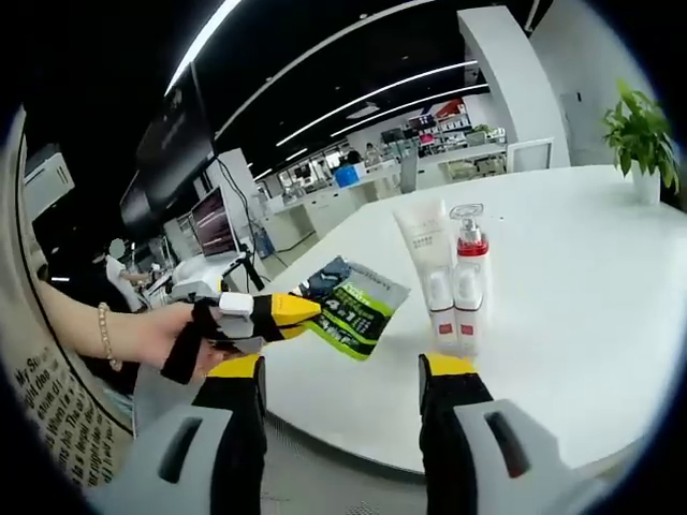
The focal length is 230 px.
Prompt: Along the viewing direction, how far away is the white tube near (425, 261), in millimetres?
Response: Maybe 250 millimetres.

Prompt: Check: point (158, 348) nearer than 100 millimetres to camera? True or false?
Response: False

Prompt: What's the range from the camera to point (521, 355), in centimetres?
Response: 18.6 centimetres.

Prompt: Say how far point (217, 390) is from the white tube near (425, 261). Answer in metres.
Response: Straight line: 0.238 metres.

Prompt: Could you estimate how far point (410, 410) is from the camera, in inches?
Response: Close to 7.9 inches.

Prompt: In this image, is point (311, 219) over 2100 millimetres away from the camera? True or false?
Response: True

